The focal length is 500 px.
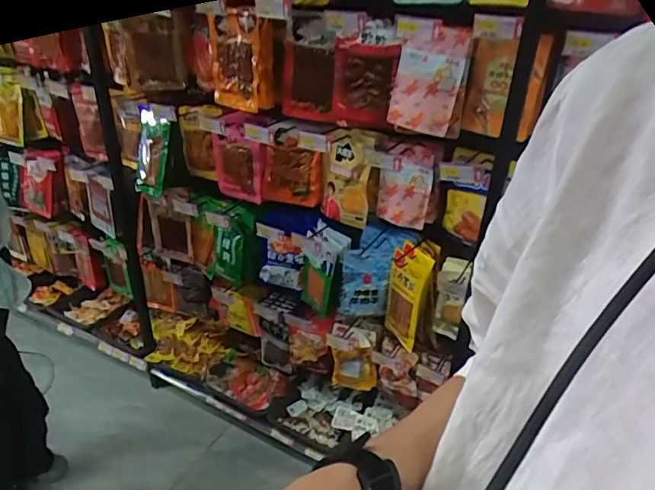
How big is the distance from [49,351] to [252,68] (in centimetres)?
146.3

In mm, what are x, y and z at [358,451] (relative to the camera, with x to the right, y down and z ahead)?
(22, 150, 364)

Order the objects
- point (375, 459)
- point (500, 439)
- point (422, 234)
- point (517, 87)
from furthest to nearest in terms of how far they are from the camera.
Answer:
point (422, 234) → point (517, 87) → point (375, 459) → point (500, 439)

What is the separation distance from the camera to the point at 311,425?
1.737 metres

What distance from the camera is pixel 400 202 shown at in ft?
4.449

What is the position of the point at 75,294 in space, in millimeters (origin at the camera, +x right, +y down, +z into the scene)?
(-1136, 221, 2265)

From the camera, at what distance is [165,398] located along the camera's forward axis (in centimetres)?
203.4

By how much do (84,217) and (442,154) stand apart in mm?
1539

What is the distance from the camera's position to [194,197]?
1.664m

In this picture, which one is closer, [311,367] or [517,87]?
[517,87]

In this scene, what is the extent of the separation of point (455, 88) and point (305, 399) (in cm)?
119.9

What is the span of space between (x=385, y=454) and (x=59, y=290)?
2.417 m

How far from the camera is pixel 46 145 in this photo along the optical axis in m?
2.111

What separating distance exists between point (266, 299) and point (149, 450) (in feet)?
2.312

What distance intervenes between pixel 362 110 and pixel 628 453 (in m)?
1.089

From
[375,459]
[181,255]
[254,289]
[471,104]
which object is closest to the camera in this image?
[375,459]

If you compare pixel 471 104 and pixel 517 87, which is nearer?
pixel 517 87

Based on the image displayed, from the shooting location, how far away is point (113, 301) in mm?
2329

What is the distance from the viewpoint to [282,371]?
180.8 centimetres

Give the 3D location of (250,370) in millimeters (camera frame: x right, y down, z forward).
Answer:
(-293, 474, 1906)

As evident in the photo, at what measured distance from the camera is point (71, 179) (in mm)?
1931

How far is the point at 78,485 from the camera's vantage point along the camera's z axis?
63.63 inches

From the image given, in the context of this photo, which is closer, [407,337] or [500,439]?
[500,439]
